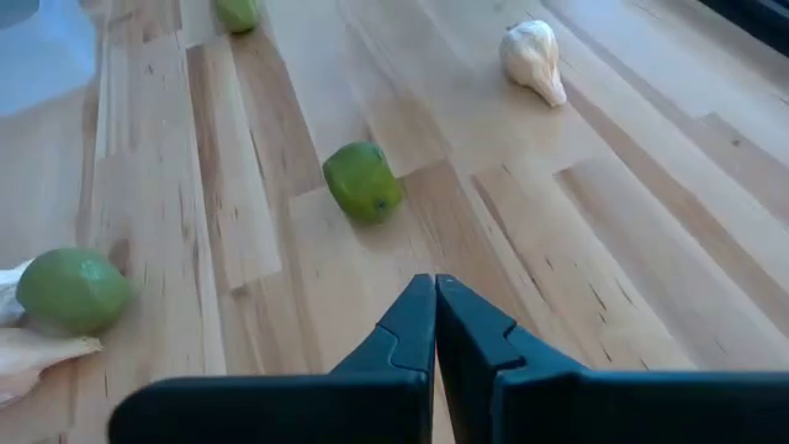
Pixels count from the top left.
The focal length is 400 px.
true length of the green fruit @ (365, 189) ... 5.0 centimeters
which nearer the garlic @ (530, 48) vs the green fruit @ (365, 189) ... the green fruit
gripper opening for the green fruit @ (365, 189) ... 3.5 centimeters
